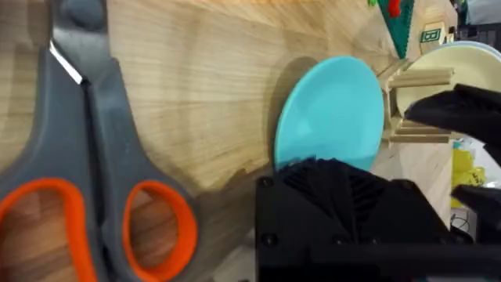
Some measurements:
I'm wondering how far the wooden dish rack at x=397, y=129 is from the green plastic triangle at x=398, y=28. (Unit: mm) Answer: 145 mm
